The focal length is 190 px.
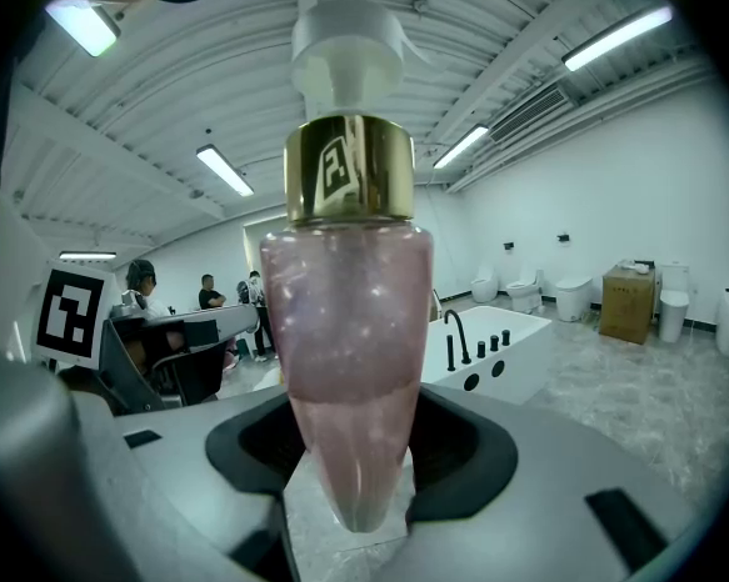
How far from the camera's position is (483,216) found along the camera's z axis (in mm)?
3376

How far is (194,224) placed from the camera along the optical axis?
2765 mm

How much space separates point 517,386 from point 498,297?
114.49 inches

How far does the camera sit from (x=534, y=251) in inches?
98.17

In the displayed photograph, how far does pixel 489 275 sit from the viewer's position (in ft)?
10.87

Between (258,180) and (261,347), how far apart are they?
2.61 meters

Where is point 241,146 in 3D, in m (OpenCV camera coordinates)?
(-1.362, -1.620, 1.579)

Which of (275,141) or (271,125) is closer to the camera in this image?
(271,125)

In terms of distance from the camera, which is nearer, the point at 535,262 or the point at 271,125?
the point at 271,125

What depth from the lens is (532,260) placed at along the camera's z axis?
8.472ft

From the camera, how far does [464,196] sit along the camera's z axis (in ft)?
12.11

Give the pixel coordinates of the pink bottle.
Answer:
(349, 337)

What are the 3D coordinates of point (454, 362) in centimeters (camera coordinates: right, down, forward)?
(47.2, 37.6, 89.9)

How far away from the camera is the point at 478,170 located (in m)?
2.65

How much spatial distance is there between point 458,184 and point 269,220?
3794 millimetres

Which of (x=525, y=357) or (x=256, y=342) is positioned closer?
(x=525, y=357)

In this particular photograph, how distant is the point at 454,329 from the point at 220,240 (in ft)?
13.55

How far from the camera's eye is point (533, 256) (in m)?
2.54
